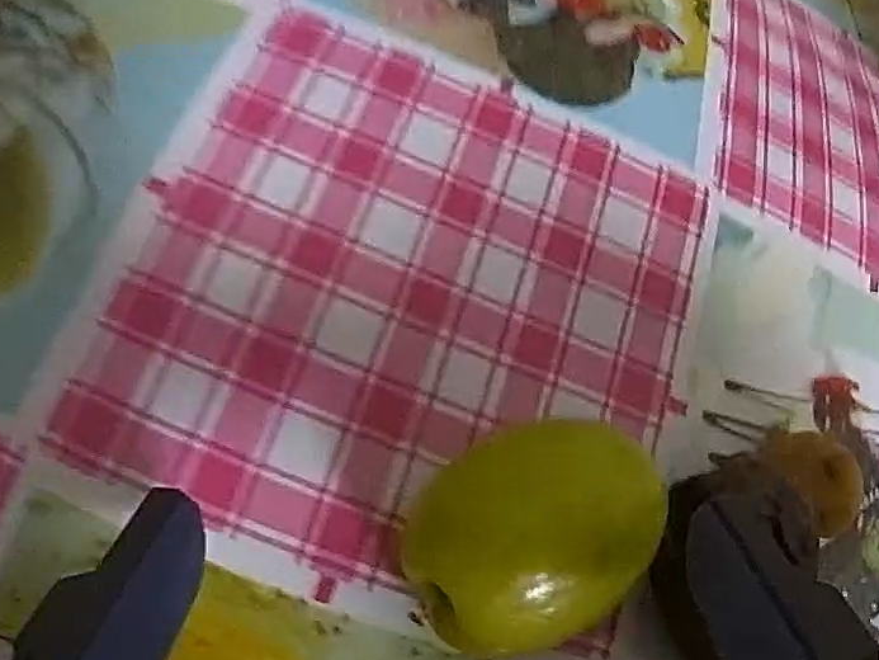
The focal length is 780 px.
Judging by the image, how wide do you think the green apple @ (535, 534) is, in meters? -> About 0.048 m.
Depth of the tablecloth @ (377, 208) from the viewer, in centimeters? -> I'd estimate 17.5 cm.
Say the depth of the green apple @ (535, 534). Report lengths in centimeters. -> It's about 12.0 cm away.
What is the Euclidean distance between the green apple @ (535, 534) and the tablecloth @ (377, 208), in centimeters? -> 8.5 cm
